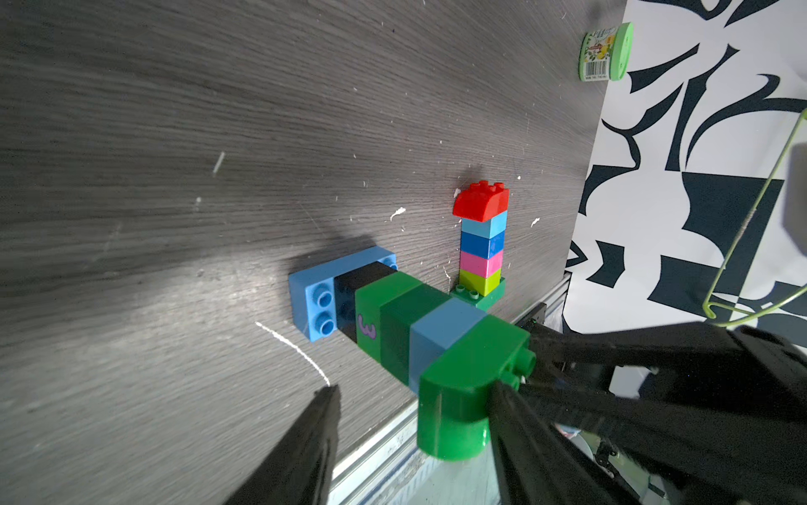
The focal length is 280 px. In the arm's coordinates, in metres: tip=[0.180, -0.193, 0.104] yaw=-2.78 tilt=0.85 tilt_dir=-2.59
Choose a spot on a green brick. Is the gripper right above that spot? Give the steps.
Green brick: at (402, 312)
Where the gripper would land: (410, 402)
Error right in the picture ≈ 0.021 m (as if seen from straight overhead; perspective puts the point's pixel left of the landing spot)
Error up in the picture ≈ 0.013 m
Picture right, in the arm's axes = (cos(yaw), sin(yaw)) = (cos(-2.78), sin(-2.78)) = (-0.935, -0.354)
Picture up, in the arm's axes = (-sin(yaw), cos(yaw)) = (0.354, -0.935)
Move = error right * picture right + error up * picture up = 0.021 * (-0.935, -0.354) + 0.013 * (0.354, -0.935) = (-0.015, -0.020) m
New position = tip + move = (0.180, -0.193) + (-0.015, -0.020) = (0.165, -0.213) m
Length of the move = sqrt((-0.015)^2 + (-0.020)^2) = 0.025 m
Lined up (within 0.02 m)? 0.025 >= 0.02, so no
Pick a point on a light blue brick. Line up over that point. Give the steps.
Light blue brick: at (489, 228)
Where the gripper would land: (410, 402)
Error right in the picture ≈ 0.172 m
Error up in the picture ≈ 0.008 m
Picture right, in the arm's axes = (cos(yaw), sin(yaw)) = (cos(-2.78), sin(-2.78)) = (-0.935, -0.354)
Picture up, in the arm's axes = (-sin(yaw), cos(yaw)) = (0.354, -0.935)
Move = error right * picture right + error up * picture up = 0.172 * (-0.935, -0.354) + 0.008 * (0.354, -0.935) = (-0.158, -0.068) m
New position = tip + move = (0.180, -0.193) + (-0.158, -0.068) = (0.022, -0.261) m
Length of the move = sqrt((-0.158)^2 + (-0.068)^2) = 0.172 m
Lined up to begin with (within 0.02 m)? 0.172 >= 0.02, so no
